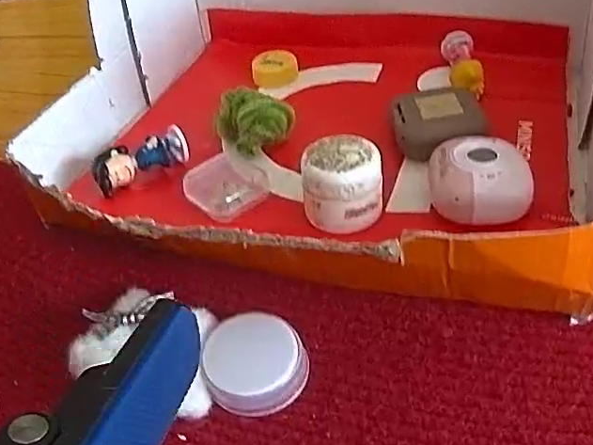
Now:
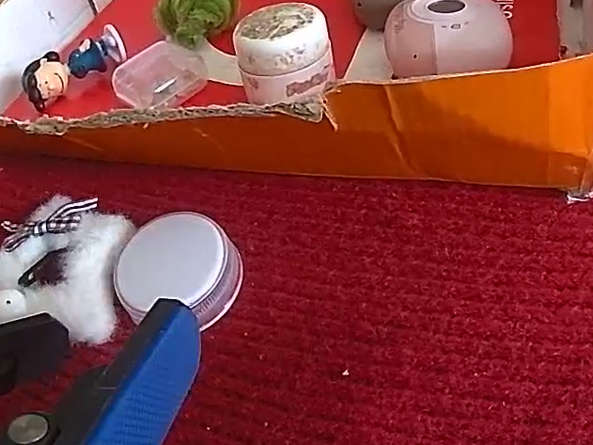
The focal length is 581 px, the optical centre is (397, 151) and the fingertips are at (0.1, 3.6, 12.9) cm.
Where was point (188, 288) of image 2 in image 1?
[267, 379]
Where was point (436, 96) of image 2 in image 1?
[485, 249]
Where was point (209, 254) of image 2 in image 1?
[285, 352]
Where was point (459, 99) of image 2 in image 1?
[501, 252]
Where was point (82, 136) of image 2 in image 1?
[174, 241]
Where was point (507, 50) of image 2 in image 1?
[530, 196]
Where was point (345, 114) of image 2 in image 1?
[413, 256]
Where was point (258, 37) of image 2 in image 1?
[326, 168]
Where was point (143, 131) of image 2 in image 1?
[236, 247]
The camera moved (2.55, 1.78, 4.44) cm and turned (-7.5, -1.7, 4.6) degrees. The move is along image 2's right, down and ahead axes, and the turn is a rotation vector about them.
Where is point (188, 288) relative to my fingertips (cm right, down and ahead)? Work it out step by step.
In image 1: (267, 379)
Lens distortion: noticeable, but triangulation still works here
With the camera's turn undone = (267, 379) rotated by (7.5, 1.7, -4.6) degrees = (305, 303)
Shift in x = 305 − 188 = 117 px
Pixels from centre = 305 − 397 = -92 px
Depth = (focal length × move right − pixels from centre × move ahead) ÷ shift = (581 × 2.55 − (-92) × 4.44) ÷ 117 = (1481.55 − (-408.48)) ÷ 117 = 1890.03 ÷ 117 = 16.2 cm
Right of the camera ≈ -6.2 cm
Down from the camera ≈ 4.1 cm
Offset = (right, down, depth) − fingertips = (-6.2, 4.1, 16.2) − (0.1, 3.6, 12.9) = (-6.3, 0.5, 3.3) cm
Between the fingers? no
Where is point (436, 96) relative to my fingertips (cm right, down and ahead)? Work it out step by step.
In image 1: (485, 249)
Lens distortion: small
With the camera's turn undone = (485, 249) rotated by (7.5, 1.7, -4.6) degrees = (506, 164)
Shift in x = 506 − 436 = 70 px
Pixels from centre = 506 − 397 = 109 px
Depth = (focal length × move right − pixels from centre × move ahead) ÷ shift = (581 × 2.55 − 109 × 4.44) ÷ 70 = (1481.55 − 483.96) ÷ 70 = 997.59 ÷ 70 = 14.3 cm
Right of the camera = (x − centre x) × depth ÷ focal length = (436 − 397) × 14.3 ÷ 581 = 1.0 cm
Down from the camera = (y − centre y) × depth ÷ focal length = (96 − 151) × 14.3 ÷ 581 = -1.4 cm
Offset = (right, down, depth) − fingertips = (1.0, -1.4, 14.3) − (0.1, 3.6, 12.9) = (0.9, -5.0, 1.4) cm
Between the fingers? no
